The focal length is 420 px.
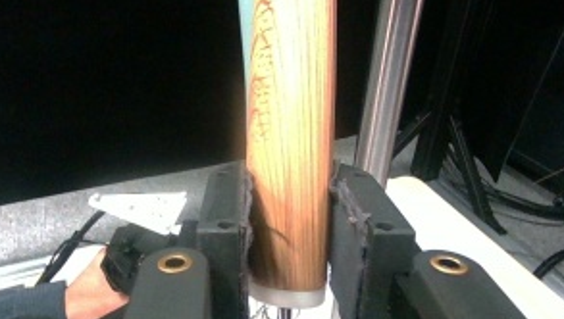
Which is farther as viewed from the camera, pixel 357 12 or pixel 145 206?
pixel 357 12

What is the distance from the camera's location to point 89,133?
1.21m

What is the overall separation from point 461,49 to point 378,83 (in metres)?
1.34

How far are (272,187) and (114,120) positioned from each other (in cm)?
122.7

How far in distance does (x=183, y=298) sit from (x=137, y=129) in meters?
1.29

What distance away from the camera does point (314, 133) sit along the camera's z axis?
10.5 centimetres

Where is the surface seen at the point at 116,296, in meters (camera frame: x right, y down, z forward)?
(-0.150, 0.125, 0.362)

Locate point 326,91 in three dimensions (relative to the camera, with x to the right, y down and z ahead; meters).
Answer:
(0.011, -0.017, 0.107)

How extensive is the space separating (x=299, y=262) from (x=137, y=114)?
1235mm

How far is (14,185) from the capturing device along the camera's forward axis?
1.20m

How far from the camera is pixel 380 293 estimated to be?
79mm

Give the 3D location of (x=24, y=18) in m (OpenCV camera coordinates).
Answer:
(-0.620, -0.342, 0.968)

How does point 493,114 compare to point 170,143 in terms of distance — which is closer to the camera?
point 170,143

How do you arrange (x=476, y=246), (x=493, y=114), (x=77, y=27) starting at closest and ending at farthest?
(x=476, y=246) → (x=77, y=27) → (x=493, y=114)

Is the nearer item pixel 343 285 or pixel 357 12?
pixel 343 285

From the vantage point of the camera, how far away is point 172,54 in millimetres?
1188

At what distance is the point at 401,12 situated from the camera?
16.7 centimetres

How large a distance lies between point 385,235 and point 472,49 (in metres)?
1.50

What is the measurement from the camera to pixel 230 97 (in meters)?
1.34

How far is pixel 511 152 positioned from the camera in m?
1.72

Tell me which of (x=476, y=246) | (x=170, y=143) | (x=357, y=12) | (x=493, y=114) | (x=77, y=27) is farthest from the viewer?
(x=493, y=114)

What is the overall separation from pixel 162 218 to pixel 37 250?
1.31m

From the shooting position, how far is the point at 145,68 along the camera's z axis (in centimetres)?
117.6
